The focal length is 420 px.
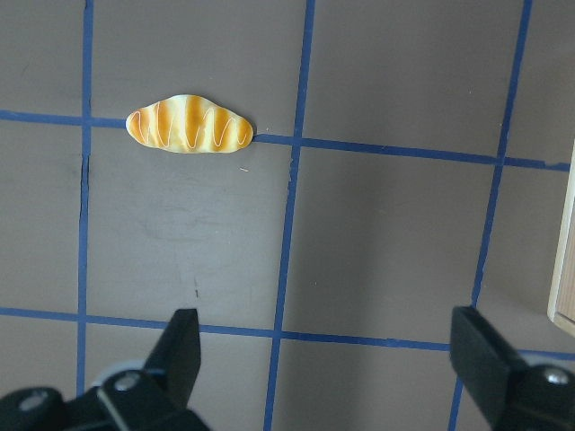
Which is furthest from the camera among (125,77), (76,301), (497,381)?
(76,301)

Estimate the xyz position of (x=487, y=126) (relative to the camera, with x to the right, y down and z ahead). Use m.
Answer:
(0.220, -0.101, 0.480)

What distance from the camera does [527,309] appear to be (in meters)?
0.52

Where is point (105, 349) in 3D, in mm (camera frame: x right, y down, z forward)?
(-233, 167, 516)

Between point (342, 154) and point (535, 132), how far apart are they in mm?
224

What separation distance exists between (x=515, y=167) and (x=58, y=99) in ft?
1.72

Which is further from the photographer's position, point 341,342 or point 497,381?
point 341,342

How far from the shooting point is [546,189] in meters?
0.49

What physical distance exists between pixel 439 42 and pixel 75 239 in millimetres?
473

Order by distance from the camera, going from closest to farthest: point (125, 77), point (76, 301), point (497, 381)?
point (497, 381) → point (125, 77) → point (76, 301)

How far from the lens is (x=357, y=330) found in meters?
0.52

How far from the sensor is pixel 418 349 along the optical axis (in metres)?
0.52

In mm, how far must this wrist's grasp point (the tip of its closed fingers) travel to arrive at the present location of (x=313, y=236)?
339

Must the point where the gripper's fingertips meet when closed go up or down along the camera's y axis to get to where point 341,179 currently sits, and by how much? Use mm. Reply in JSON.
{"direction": "up", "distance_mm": 79}

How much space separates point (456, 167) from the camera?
48.7 cm

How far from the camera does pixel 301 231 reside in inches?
19.54

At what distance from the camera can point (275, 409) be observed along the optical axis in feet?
1.75

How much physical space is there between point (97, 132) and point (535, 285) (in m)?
0.55

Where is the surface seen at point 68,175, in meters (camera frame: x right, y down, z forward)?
(-0.259, -0.044, 0.480)

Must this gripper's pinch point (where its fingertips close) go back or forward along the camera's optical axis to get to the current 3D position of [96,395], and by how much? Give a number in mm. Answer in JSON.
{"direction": "back", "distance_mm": 64}

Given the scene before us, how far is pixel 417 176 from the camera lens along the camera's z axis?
488 mm

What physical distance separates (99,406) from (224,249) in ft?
1.34

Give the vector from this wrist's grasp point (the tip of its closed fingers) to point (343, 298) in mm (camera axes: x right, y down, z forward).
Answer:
(48, 64, 352)

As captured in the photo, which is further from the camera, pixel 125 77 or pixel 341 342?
pixel 341 342

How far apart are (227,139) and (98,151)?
15.4cm

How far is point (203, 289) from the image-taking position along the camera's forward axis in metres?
0.51
